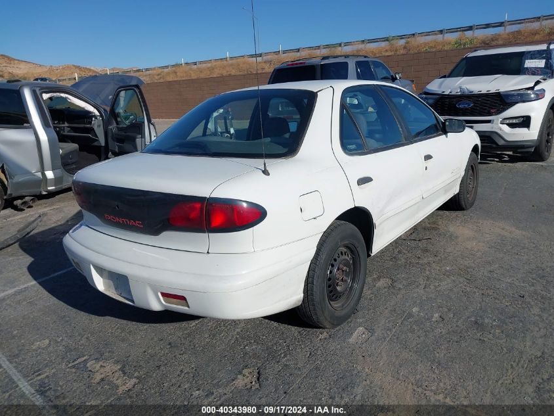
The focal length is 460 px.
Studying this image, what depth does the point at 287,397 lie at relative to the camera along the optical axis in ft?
7.77

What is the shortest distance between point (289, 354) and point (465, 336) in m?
1.09

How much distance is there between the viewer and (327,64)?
8899mm

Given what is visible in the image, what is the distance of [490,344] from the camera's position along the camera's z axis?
2.73 m

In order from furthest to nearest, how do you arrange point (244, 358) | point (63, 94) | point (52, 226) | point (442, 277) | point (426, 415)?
point (63, 94) → point (52, 226) → point (442, 277) → point (244, 358) → point (426, 415)

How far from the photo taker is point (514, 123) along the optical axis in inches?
285

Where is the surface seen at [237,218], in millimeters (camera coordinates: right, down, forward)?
(-201, 53, 2326)

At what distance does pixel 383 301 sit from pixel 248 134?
1541mm

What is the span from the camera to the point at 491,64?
854 centimetres

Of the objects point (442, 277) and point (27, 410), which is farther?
point (442, 277)

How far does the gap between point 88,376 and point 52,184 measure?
4.10m

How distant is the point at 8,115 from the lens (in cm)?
584

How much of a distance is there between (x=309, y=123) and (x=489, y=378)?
1.79 meters

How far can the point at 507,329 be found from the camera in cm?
287

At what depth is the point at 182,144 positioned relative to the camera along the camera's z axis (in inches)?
129

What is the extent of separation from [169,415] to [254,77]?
841 inches

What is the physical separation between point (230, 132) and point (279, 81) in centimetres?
628

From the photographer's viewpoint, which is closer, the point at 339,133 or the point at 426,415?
the point at 426,415

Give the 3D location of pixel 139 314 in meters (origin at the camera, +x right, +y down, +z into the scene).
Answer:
(-0.99, 0.76, 3.29)

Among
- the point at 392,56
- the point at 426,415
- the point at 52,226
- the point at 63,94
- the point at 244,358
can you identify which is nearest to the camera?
the point at 426,415

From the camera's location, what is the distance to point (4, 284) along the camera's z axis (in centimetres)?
390

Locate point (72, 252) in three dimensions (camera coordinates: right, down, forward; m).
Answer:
(-1.31, 0.29, 2.94)

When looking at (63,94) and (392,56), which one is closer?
(63,94)
